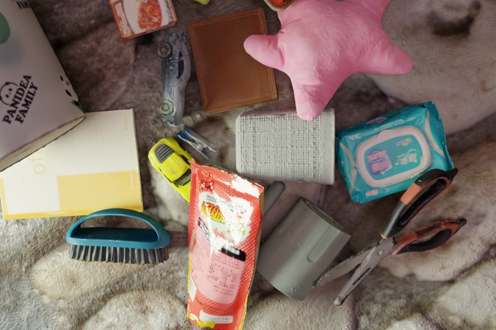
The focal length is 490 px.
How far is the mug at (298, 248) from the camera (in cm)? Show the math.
Edge pixels: (265, 191), (342, 249)
Actual size across the view ≈ 12.4 cm
Size in pixels = √((342 - 265)² + (249 - 191)²) = 96 px
Depth = focal length × actual size / size in pixels = 490 × 12.4 / 96 = 63.3 cm
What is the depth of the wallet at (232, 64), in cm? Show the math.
Edge pixels: (224, 15), (243, 107)
Actual size across the view ≈ 12.1 cm
Size in pixels = √((243 - 224)² + (107 - 15)²) = 94 px
Depth = focal length × actual size / size in pixels = 490 × 12.1 / 94 = 63.1 cm
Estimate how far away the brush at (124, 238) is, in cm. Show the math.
Edge pixels: (66, 233), (170, 239)
Actual size across the view ≈ 14.0 cm
Size in pixels = √((170 - 66)² + (239 - 233)²) = 104 px
Depth = focal length × actual size / size in pixels = 490 × 14.0 / 104 = 66.0 cm
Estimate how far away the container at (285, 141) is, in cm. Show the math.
Edge pixels: (235, 146), (334, 146)
Actual size across the view ≈ 12.2 cm
Size in pixels = 334 - 235 = 99 px
Depth = focal length × actual size / size in pixels = 490 × 12.2 / 99 = 60.4 cm
